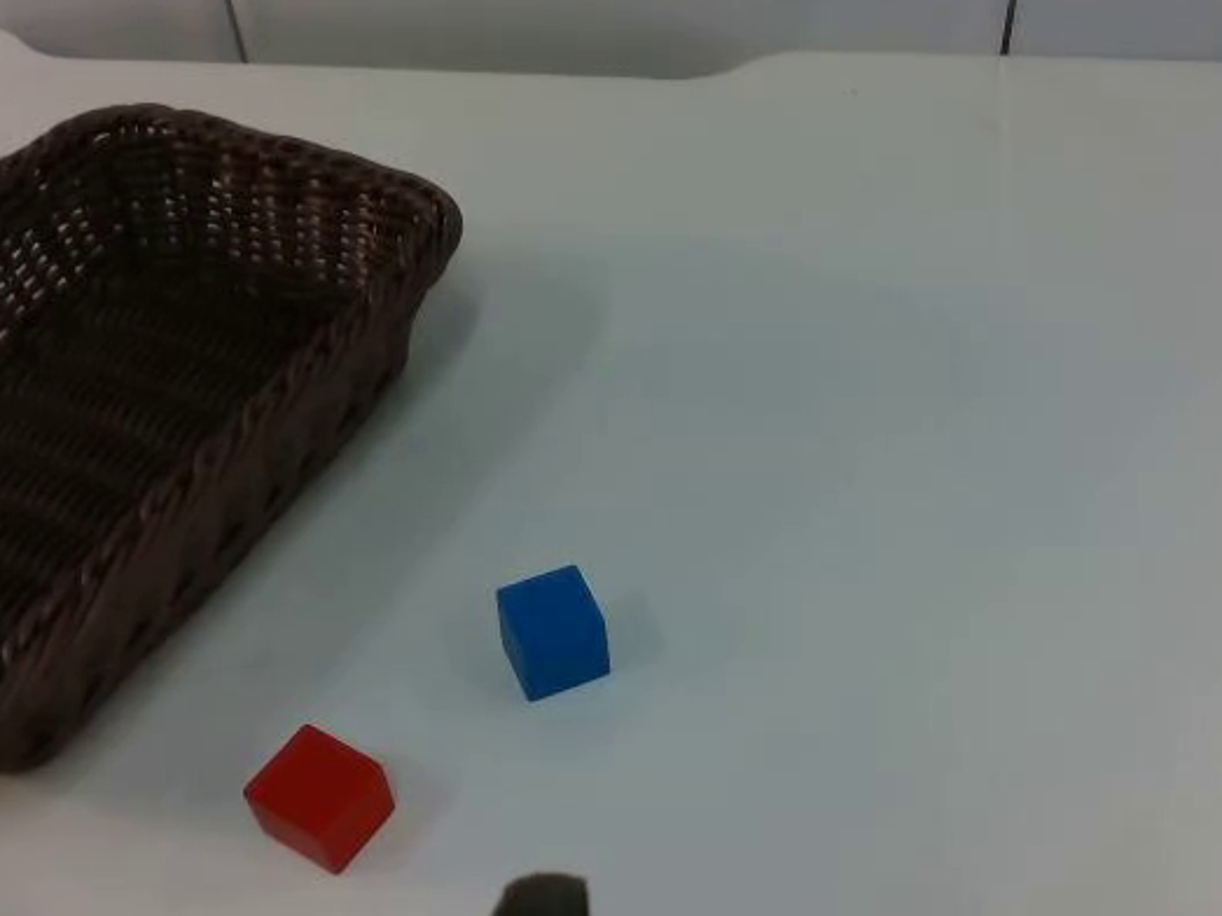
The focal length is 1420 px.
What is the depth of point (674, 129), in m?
0.688
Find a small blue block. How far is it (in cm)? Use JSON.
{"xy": [550, 634], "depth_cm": 45.5}
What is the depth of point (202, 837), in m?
0.445
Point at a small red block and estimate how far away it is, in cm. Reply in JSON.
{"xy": [321, 797], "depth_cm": 42.2}
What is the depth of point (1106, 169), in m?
0.655
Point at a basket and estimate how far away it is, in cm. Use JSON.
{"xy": [127, 382], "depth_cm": 56.0}
